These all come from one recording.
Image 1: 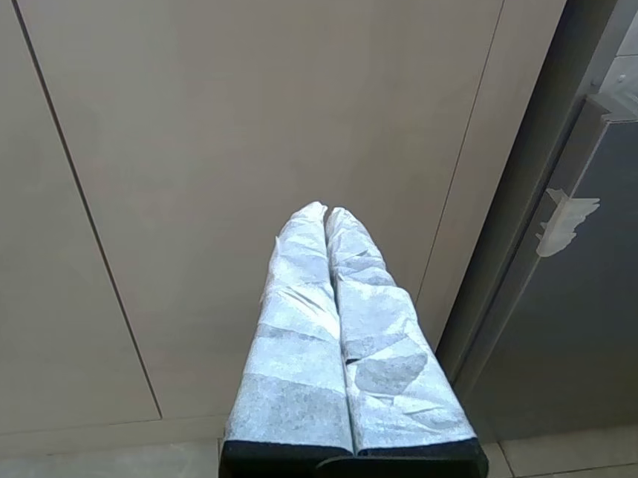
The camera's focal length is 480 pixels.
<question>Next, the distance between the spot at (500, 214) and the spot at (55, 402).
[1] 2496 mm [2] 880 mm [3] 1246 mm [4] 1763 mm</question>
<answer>2</answer>
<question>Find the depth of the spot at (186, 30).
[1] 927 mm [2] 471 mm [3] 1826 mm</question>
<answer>2</answer>
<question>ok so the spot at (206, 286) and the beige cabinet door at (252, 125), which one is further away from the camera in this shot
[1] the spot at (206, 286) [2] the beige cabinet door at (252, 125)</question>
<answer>1</answer>
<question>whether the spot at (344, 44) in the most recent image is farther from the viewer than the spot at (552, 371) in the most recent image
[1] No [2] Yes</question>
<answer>1</answer>
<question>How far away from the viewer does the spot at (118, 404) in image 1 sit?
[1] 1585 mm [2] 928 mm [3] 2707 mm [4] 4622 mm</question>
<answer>2</answer>
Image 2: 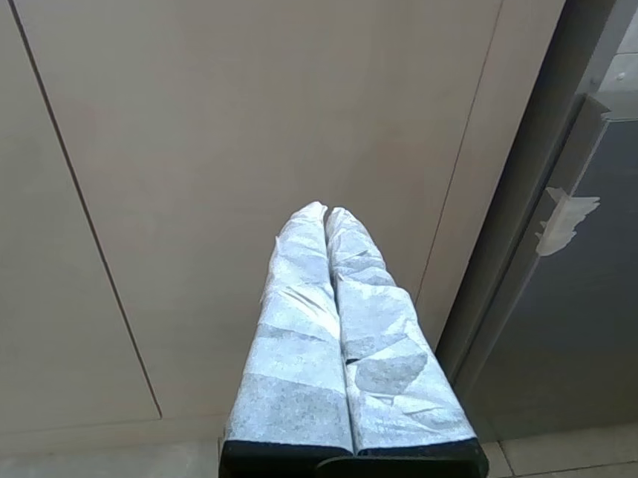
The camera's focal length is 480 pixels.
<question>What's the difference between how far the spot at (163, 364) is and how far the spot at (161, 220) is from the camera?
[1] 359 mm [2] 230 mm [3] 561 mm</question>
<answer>2</answer>
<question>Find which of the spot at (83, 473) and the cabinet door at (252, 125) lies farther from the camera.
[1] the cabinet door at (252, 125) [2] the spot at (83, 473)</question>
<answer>2</answer>
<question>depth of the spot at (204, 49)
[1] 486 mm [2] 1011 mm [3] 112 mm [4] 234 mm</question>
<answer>1</answer>
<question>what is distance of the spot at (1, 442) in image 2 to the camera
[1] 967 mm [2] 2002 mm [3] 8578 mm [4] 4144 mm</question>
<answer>1</answer>
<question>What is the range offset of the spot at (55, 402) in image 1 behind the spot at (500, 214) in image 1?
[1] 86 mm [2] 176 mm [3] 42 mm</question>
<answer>2</answer>
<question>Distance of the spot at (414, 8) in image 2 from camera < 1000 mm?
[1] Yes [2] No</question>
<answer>1</answer>
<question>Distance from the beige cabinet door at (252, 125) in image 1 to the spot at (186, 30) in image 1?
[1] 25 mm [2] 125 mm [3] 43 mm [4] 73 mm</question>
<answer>2</answer>
